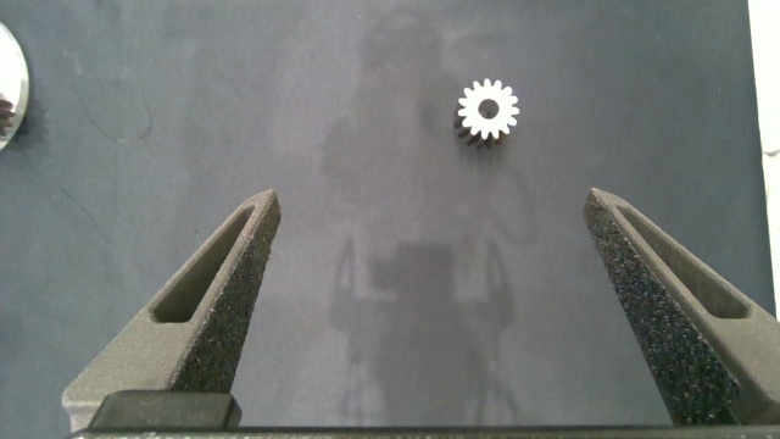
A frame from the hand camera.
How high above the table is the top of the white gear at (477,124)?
2.6 centimetres
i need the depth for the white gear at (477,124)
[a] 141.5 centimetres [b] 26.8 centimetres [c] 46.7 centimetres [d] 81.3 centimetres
[b] 26.8 centimetres
